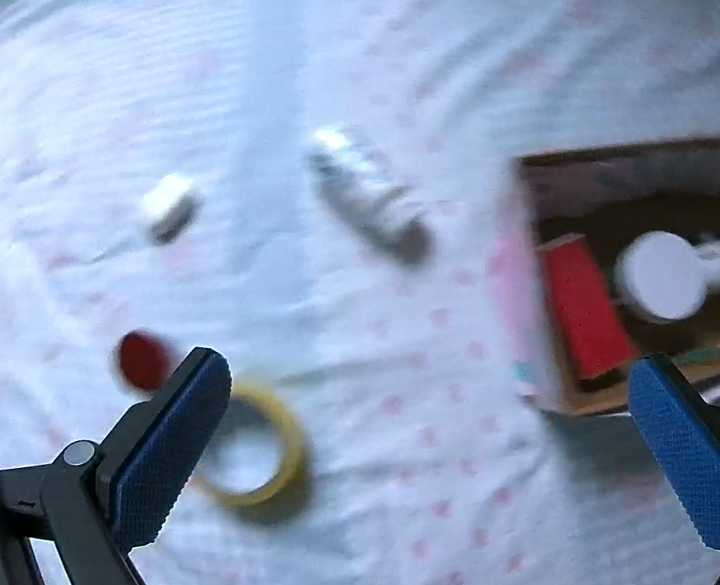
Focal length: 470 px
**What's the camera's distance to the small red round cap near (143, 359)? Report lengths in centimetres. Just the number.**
36

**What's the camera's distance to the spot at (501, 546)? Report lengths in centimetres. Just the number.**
32

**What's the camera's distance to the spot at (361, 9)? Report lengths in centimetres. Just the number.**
45

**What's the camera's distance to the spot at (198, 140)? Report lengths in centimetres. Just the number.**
44

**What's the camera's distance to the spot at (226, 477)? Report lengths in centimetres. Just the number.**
36

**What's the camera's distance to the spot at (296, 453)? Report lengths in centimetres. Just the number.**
33

